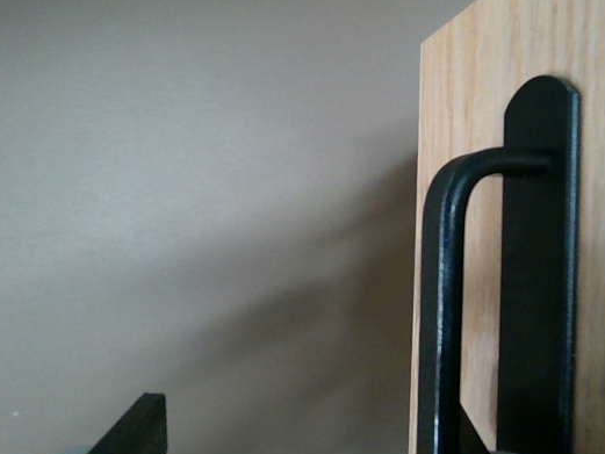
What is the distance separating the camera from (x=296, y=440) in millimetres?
366

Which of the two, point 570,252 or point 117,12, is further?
point 117,12

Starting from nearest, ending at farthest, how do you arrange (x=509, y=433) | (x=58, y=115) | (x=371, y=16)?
1. (x=509, y=433)
2. (x=58, y=115)
3. (x=371, y=16)

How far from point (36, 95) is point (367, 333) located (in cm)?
30.5

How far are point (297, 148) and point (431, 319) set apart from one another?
26.6 cm

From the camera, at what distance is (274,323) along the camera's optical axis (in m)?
0.361

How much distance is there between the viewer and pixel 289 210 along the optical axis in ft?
1.182

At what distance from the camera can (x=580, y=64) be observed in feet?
0.377

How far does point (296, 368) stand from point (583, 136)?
0.977 feet

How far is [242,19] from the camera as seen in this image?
0.349 m

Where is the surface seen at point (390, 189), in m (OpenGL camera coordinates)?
(0.074, 0.031, -0.375)

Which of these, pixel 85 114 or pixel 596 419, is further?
pixel 85 114

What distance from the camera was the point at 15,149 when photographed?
1.066 feet

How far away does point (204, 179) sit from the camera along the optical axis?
13.70 inches

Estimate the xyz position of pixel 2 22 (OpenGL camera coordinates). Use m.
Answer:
(-0.204, 0.139, -0.321)

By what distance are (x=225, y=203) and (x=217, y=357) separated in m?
0.120

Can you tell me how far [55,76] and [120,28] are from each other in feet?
0.186

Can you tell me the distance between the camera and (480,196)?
153 millimetres

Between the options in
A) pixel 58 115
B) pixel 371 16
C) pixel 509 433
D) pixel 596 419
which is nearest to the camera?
pixel 596 419

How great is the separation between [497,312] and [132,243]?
275mm

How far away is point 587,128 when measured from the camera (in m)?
0.112

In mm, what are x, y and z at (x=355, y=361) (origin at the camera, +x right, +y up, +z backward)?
(45, -113, -374)

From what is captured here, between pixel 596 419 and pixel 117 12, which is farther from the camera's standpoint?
pixel 117 12
